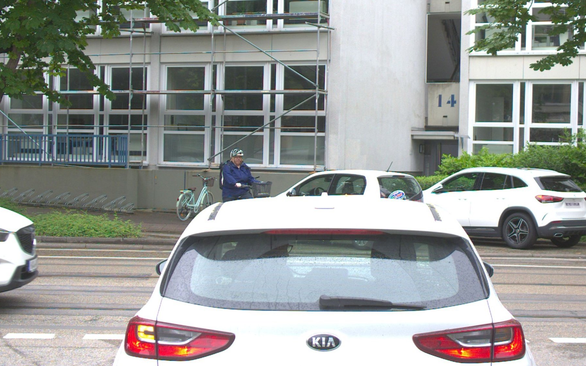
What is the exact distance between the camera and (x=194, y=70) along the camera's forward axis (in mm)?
33231

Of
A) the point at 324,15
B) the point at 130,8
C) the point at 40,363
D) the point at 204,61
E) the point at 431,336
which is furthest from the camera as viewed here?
the point at 204,61

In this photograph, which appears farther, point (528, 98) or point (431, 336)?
point (528, 98)

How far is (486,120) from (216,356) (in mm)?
32111

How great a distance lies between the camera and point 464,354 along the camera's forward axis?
162 inches

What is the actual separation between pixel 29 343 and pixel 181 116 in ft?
75.3

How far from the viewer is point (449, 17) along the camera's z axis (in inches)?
1492

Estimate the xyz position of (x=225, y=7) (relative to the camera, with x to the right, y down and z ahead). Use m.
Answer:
(-1.83, -4.72, 30.17)

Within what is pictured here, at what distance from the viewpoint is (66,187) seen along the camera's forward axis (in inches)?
1232

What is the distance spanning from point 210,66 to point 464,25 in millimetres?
15254

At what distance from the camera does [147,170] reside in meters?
30.8

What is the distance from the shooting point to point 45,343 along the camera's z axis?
9682 millimetres

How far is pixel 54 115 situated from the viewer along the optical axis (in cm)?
3351

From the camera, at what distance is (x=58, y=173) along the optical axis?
31.4 metres

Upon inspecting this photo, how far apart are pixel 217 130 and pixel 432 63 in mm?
8873

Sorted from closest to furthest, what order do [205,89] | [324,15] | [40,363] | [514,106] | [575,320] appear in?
[40,363]
[575,320]
[324,15]
[205,89]
[514,106]

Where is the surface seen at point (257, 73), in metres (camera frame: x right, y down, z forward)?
(-1.14, -3.49, 35.71)

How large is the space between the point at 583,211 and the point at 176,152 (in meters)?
13.9

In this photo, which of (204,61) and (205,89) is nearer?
(204,61)

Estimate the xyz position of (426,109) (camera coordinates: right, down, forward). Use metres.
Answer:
(4.30, -2.36, 35.98)

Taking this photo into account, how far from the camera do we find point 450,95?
36.6m

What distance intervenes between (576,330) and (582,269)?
6743 millimetres

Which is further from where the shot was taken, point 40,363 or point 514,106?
point 514,106
